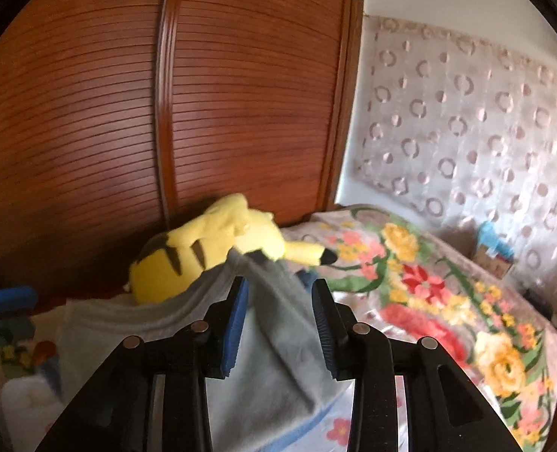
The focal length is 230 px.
Q: Camera-to-spot at (x=391, y=79) range?
A: 134.9 centimetres
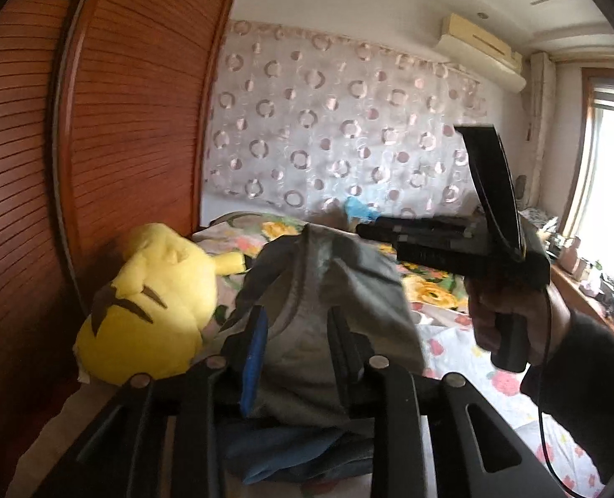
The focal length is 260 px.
Q: Camera-to-spot at (x=270, y=173) range?
A: 189.6 centimetres
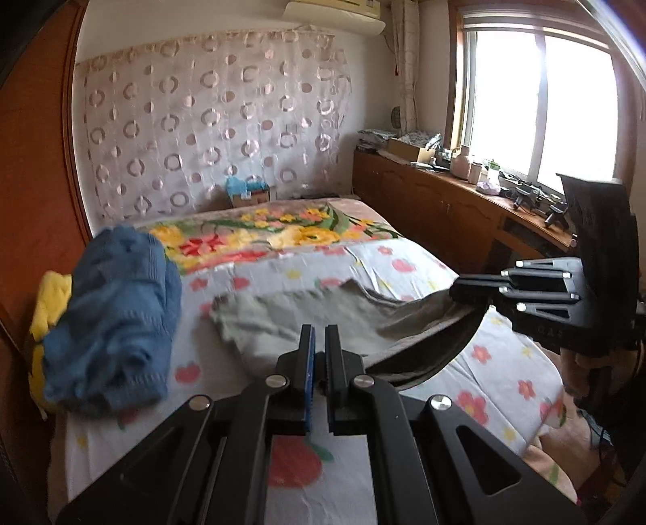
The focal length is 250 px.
Q: Camera-to-spot at (x=347, y=368) range?
A: 8.8 centimetres
